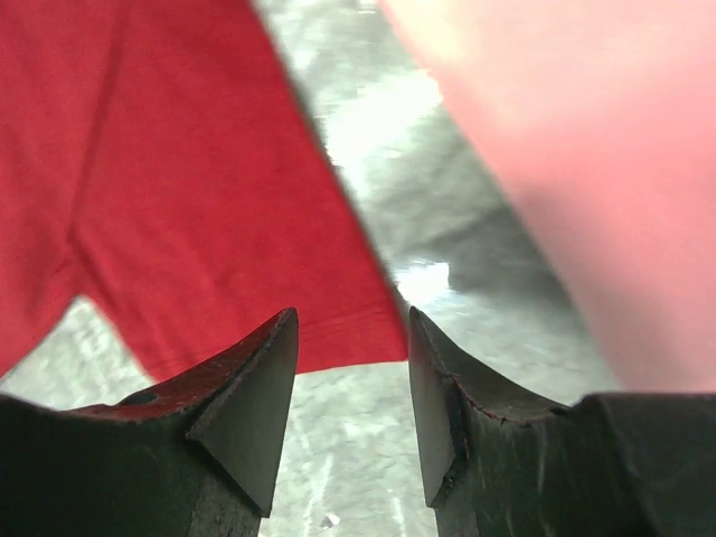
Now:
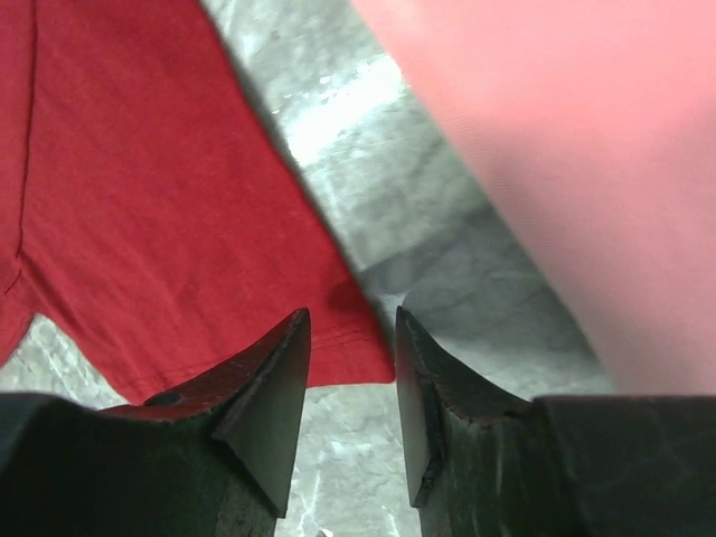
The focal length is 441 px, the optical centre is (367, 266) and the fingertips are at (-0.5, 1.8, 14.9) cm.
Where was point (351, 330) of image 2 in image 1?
[372, 311]
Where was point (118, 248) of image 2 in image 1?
[164, 235]
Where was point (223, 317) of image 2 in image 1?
[255, 300]
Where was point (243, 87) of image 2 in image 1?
[292, 95]
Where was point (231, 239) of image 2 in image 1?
[269, 228]
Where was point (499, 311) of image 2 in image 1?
[506, 296]
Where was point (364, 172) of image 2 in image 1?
[392, 170]
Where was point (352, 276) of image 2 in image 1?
[376, 263]
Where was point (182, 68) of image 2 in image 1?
[243, 76]
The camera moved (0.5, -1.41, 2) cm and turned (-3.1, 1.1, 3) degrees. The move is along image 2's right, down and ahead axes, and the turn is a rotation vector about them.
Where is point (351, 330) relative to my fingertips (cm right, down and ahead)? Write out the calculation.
Match in image 1: (372, 311)
Lens distortion: small
Corrected for the turn = (372, 311) rotated by (3.1, -1.1, -3) degrees = (365, 287)
Shift in y = 287 - 330 = -43 px
Pixels from centre = 287 - 266 = 21 px
Depth = (focal length * move down - pixels from centre * move ahead) / shift = (441 * (-1.41) - 21 * 2) / (-43) = (-621.81 - 42) / (-43) = -663.81 / (-43) = 15.4 cm
Right of the camera = (x - centre x) * depth / focal length = (351 - 367) * 15.4 / 441 = -0.6 cm
Down from the camera = (y - centre y) * depth / focal length = (330 - 266) * 15.4 / 441 = 2.2 cm
From the fingertips = (right, down, depth) - fingertips = (-0.6, 2.2, 15.4) - (-0.5, 1.8, 14.9) = (-0.1, 0.4, 0.5) cm
Would closing now pinch that exact spot? yes
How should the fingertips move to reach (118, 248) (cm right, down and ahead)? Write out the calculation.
Match in image 1: (164, 235)
Lens distortion: small
Corrected for the turn = (164, 235) rotated by (3.1, -1.1, -3) degrees = (151, 222)
Shift in x = 151 - 118 = 33 px
Pixels from centre = 151 - 367 = -216 px
Depth = (focal length * move right - pixels from centre * move ahead) / shift = (441 * 0.5 - (-216) * 2) / 33 = (220.5 - (-432)) / 33 = 652.5 / 33 = 19.8 cm
Right of the camera = (x - centre x) * depth / focal length = (118 - 367) * 19.8 / 441 = -11.2 cm
Down from the camera = (y - centre y) * depth / focal length = (248 - 266) * 19.8 / 441 = -0.8 cm
From the fingertips = (right, down, depth) - fingertips = (-11.2, -0.8, 19.8) - (-0.5, 1.8, 14.9) = (-10.7, -2.6, 4.9) cm
Would closing now pinch that exact spot? no
